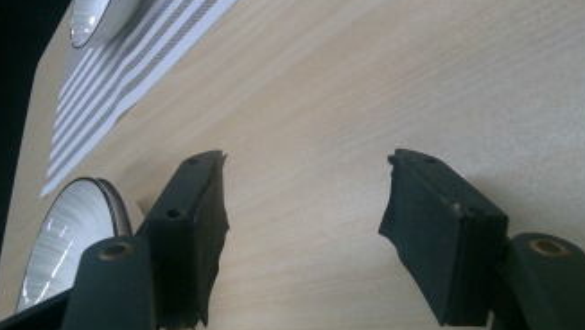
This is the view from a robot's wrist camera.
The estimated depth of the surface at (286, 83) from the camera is 17.5 cm.
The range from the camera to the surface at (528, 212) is 10.0 cm.
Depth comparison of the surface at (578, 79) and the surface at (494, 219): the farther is the surface at (578, 79).
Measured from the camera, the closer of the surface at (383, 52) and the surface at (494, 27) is the surface at (494, 27).
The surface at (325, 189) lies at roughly 14.8 cm from the camera.
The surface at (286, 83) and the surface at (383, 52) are 4.9 cm apart.
